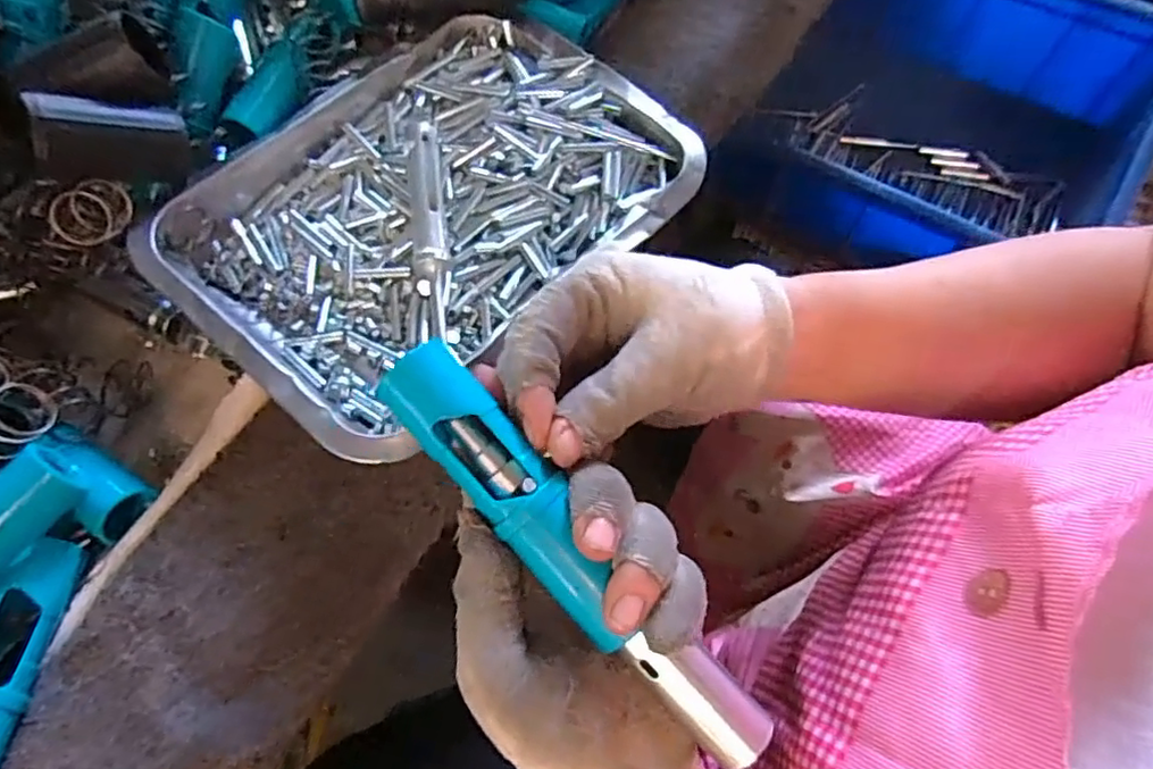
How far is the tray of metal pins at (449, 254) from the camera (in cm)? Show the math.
Endpoints: (242, 369), (591, 54)
Actual size ≈ 23.9 cm
Size in the image = √((591 - 242)² + (369 - 54)²) = 470 px
Focal length ≈ 690 px
Depth = focal length × actual size / size in the image = 690 × 23.9 / 470 = 35.1 cm
